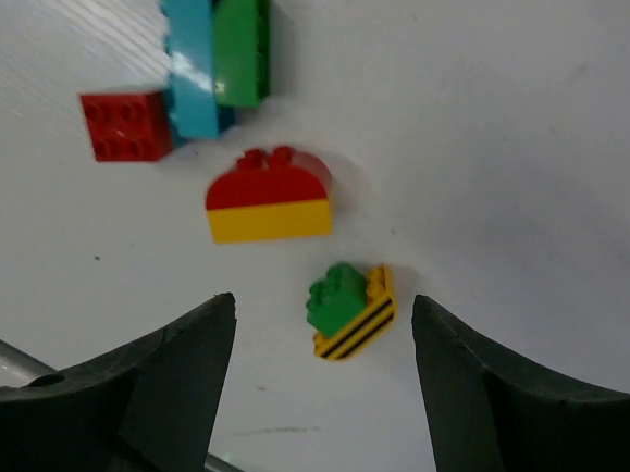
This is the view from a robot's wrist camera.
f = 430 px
Input: In the horizontal range covered by the yellow-black striped brick at [361, 331] and the dark green brick at [242, 47], is the dark green brick at [242, 47] at the left or right end?
Output: Left
Input: If the small red block at [126, 126] were nudged slightly leftward in the image, would it get farther sideways from the yellow-black striped brick at [361, 331]?
Output: Yes
Input: Which direction should a lid resting on the dark green brick at [242, 47] be shifted in the image to cover the small red block at [126, 126] instead, right or left?
Output: Left
